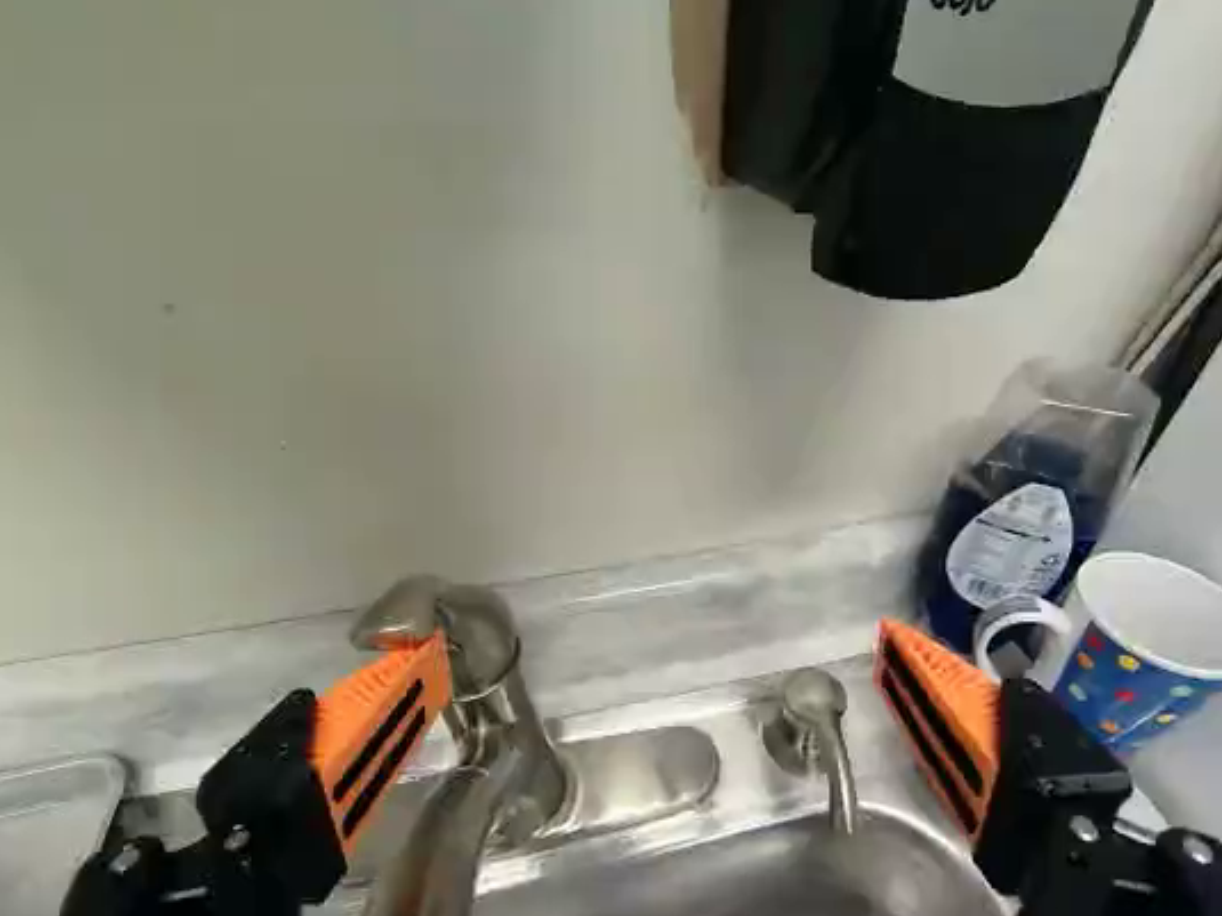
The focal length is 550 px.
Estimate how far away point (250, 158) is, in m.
0.204
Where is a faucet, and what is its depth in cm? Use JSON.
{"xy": [503, 738], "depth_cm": 27.1}
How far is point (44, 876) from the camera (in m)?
0.321
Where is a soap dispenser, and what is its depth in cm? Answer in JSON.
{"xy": [933, 145], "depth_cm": 16.8}
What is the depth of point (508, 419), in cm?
30.2
